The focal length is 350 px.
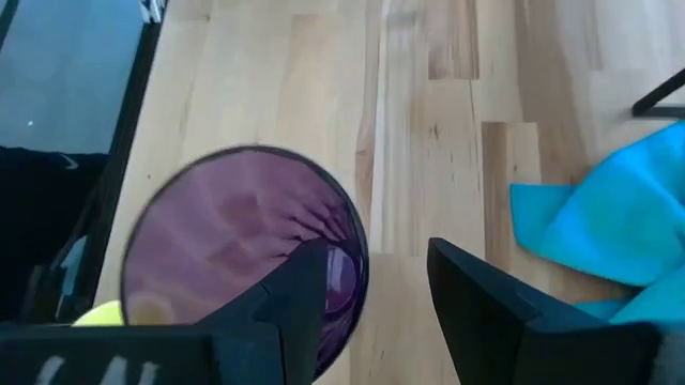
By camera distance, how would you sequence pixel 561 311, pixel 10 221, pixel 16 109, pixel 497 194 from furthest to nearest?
1. pixel 16 109
2. pixel 10 221
3. pixel 497 194
4. pixel 561 311

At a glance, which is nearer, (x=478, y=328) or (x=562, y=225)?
(x=478, y=328)

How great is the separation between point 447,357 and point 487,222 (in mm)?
103

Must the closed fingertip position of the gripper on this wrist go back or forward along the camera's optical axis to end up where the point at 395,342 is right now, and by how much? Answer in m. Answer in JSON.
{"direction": "forward", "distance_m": 0.144}

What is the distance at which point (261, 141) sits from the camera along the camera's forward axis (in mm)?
309

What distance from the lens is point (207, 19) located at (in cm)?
35.2

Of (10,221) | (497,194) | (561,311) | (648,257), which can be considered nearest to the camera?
(561,311)

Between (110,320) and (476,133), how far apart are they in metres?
0.283

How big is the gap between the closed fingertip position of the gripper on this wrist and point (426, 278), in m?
0.167

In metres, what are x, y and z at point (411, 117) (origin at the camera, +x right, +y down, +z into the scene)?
(0.053, -0.065, 0.298)

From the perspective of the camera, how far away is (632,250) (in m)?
0.226

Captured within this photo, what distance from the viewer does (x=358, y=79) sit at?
31.4 cm

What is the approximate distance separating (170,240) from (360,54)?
10.01 inches

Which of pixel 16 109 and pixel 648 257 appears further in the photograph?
pixel 16 109

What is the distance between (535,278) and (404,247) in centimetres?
9.7

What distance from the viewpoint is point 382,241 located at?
273mm

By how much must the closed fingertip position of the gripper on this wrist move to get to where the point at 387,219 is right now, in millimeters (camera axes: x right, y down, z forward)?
(20, 2, 169)

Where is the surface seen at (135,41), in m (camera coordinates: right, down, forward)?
(-0.222, -0.158, 0.357)

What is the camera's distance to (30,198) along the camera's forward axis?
0.624 meters

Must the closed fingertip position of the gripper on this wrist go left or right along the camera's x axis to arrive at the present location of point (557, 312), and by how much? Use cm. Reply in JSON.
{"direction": "right", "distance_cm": 2.7}

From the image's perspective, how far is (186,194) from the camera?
127mm

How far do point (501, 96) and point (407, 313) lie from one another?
7.65 inches

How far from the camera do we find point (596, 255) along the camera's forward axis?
0.759 feet

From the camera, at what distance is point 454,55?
0.309m

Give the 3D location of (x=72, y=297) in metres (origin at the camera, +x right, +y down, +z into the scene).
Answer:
(-0.233, 0.087, 0.289)

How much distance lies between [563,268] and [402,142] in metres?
0.153

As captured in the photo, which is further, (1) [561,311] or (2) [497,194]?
(2) [497,194]
